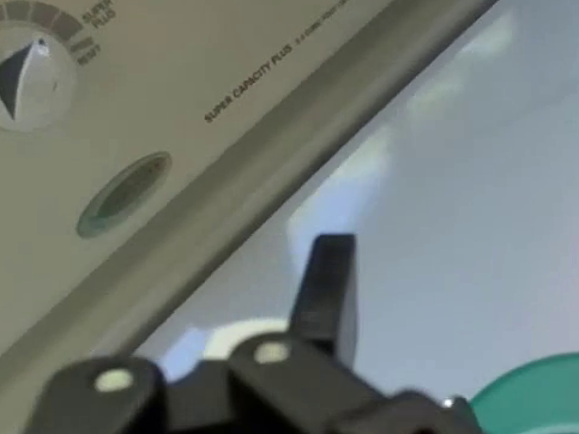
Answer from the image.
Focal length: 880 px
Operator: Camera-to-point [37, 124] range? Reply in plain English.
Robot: I'd say 0.357 metres.
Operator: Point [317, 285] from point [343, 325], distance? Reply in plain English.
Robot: It comes to 0.009 metres.
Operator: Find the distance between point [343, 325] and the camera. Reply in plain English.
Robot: Approximately 0.130 metres.
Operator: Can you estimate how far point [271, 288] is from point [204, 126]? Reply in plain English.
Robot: About 0.079 metres, straight-line.
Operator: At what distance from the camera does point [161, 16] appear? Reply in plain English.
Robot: Somewhere near 0.371 metres.
